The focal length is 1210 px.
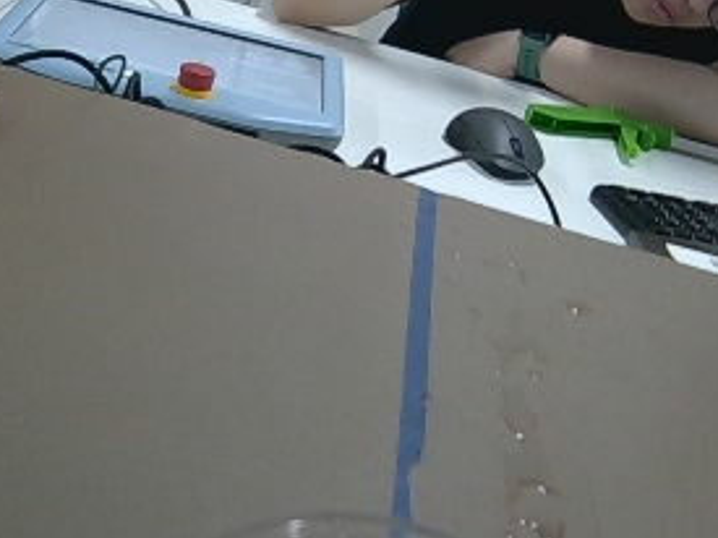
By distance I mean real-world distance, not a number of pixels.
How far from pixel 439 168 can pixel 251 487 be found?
2.137 ft

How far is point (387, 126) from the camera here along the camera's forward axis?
3.552 ft

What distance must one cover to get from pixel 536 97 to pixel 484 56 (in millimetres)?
80

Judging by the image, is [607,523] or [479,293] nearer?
[607,523]

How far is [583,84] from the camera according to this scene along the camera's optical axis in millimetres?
1271

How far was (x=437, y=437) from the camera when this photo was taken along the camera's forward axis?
0.458 metres

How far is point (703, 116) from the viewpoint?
125.0 centimetres

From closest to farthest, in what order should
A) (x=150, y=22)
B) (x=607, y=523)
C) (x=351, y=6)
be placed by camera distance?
(x=607, y=523), (x=150, y=22), (x=351, y=6)

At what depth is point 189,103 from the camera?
35.83 inches

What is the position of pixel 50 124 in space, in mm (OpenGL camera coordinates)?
(-160, 75, -612)

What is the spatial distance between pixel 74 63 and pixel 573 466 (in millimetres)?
591

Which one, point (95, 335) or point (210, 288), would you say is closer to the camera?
point (95, 335)

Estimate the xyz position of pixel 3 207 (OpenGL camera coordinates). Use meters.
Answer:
(-0.155, 0.026, -0.516)

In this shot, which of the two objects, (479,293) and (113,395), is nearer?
(113,395)

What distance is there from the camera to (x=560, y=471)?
46.3 cm

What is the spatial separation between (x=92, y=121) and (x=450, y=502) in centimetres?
31.2

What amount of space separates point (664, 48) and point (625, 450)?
0.888m

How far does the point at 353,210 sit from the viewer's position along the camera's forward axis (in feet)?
2.052

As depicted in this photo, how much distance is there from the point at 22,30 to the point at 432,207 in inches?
18.41

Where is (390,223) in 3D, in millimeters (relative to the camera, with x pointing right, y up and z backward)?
(16, 24, -625)

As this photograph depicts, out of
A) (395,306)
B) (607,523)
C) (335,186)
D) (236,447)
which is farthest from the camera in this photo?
(335,186)

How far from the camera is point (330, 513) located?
1.296 feet

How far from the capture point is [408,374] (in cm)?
49.2
